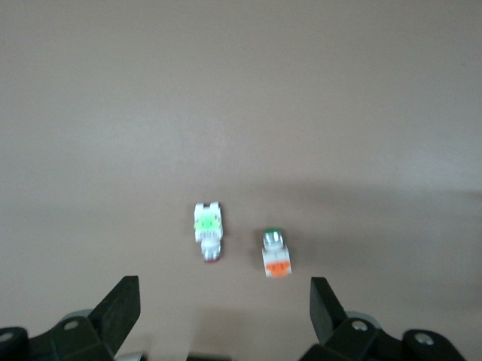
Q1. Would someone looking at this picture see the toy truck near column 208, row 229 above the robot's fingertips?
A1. yes

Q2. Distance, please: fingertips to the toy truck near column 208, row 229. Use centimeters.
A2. 25

